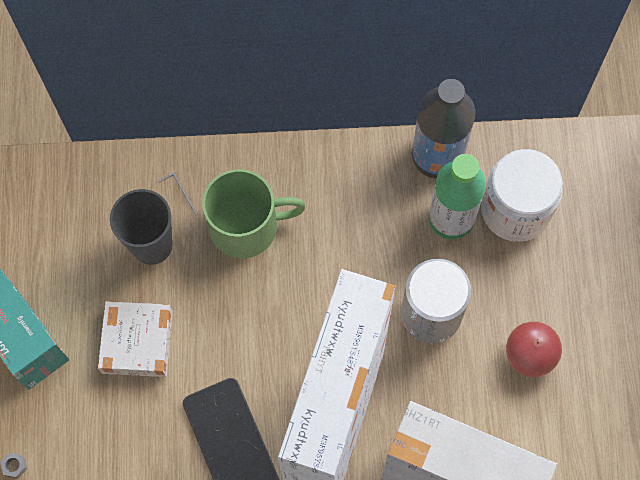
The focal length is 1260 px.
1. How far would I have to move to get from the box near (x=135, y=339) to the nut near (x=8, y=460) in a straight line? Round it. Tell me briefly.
roughly 0.2 m
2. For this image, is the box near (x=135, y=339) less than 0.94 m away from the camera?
no
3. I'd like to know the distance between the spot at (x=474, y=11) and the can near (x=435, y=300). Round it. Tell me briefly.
Just about 0.7 m.
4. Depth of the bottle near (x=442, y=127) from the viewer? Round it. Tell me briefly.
Approximately 1.5 m.
